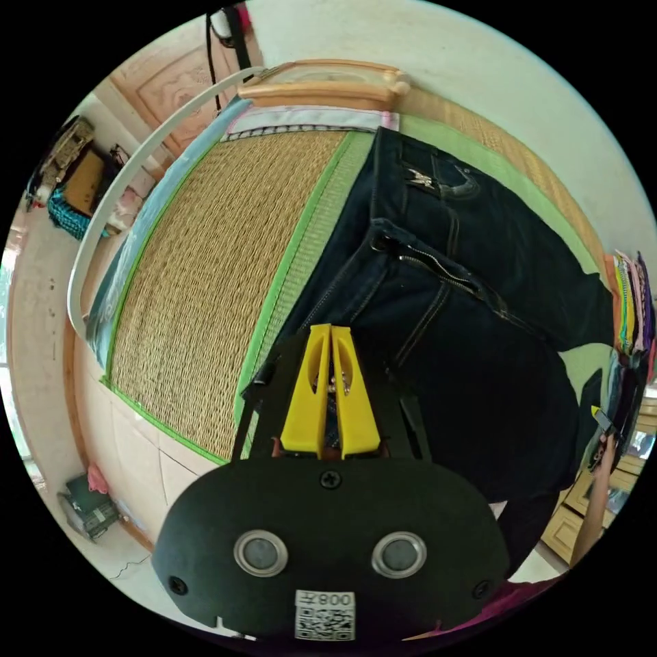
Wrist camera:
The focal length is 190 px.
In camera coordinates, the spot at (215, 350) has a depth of 316 mm.
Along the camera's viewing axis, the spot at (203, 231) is 331 mm out.
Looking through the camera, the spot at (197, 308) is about 320 mm away.
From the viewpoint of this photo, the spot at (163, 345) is 314 mm away.
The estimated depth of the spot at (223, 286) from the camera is 323 mm.
